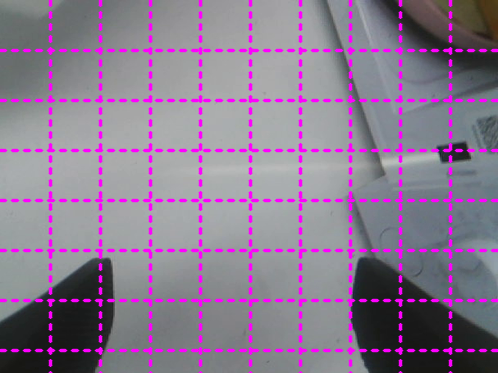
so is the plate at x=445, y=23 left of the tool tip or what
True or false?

false

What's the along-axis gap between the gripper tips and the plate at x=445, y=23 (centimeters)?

around 16.8 cm

